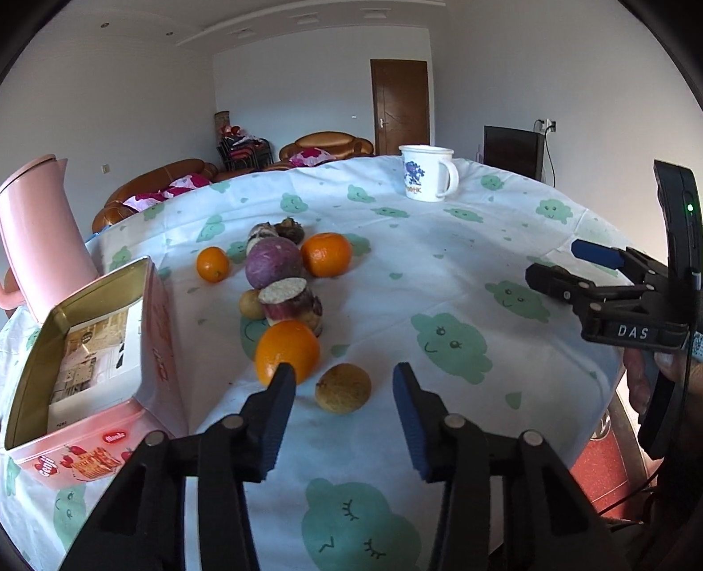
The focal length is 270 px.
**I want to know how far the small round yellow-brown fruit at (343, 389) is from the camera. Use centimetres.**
The camera is 12.6 cm from the small round yellow-brown fruit at (343, 389).

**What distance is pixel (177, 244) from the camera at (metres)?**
0.363 m, roughly.

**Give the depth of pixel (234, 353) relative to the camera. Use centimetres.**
Depth: 17.3 cm.

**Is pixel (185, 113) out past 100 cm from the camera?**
yep

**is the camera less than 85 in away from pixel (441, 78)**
nope

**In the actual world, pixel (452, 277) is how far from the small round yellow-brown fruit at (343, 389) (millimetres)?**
About 162 mm, straight-line.

